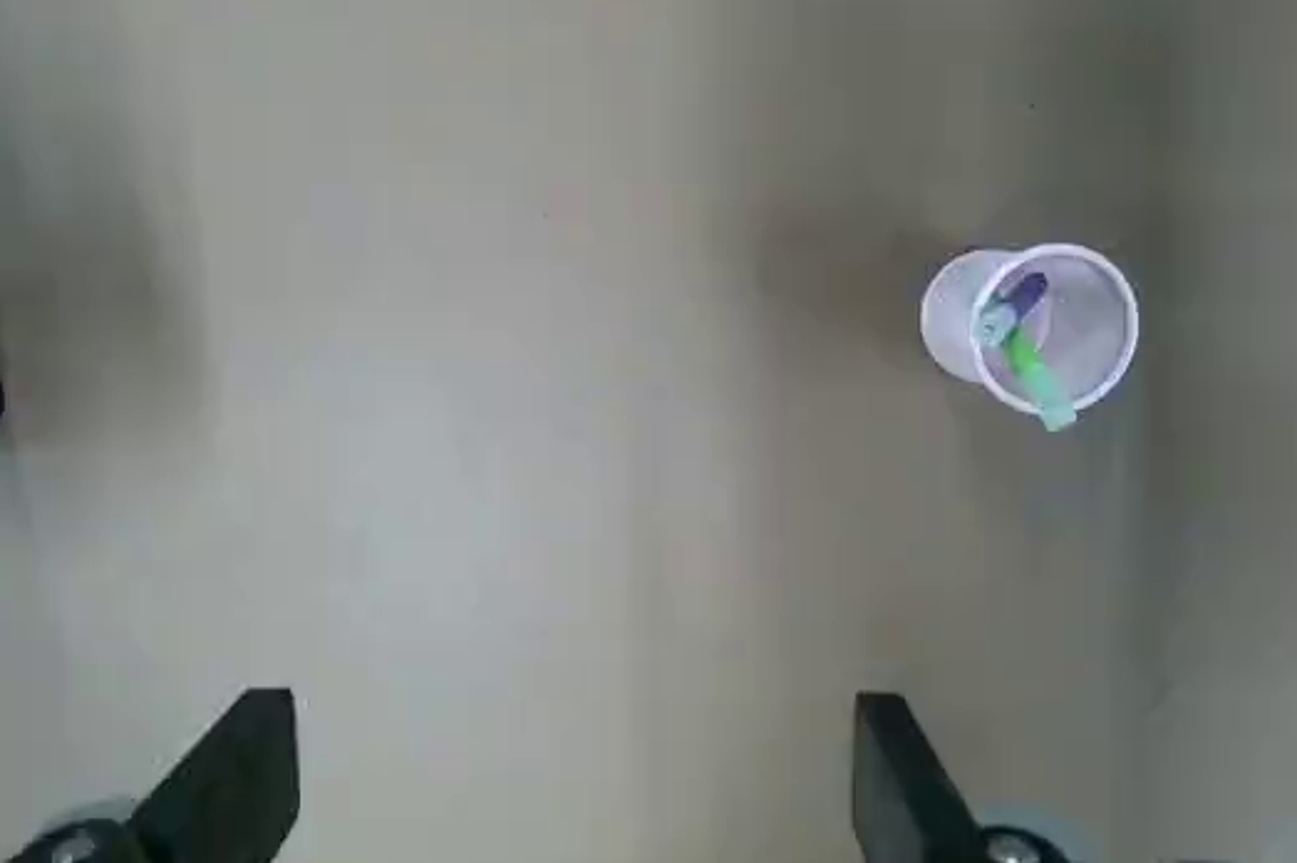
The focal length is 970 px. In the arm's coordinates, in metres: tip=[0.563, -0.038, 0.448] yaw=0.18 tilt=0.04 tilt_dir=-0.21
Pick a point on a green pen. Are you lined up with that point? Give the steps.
Green pen: at (1027, 355)
Spot straight below the gripper: (606, 376)
Gap right in the image ≈ 0.234 m
Gap up in the image ≈ 0.019 m
Image right, in the arm's axes = (cos(yaw), sin(yaw)) = (cos(0.18), sin(0.18)) = (0.984, 0.179)
Image up, in the arm's axes = (-sin(yaw), cos(yaw)) = (-0.179, 0.984)
Move = gap right × image right + gap up × image up = 0.234 × (0.984, 0.179) + 0.019 × (-0.179, 0.984) = (0.227, 0.061) m
New position = tip + move = (0.563, -0.038) + (0.227, 0.061) = (0.790, 0.023) m
Distance to move = √(0.227² + 0.061²) = 0.235 m
Lined up (within 0.02 m)? 0.235 ≥ 0.02, so no
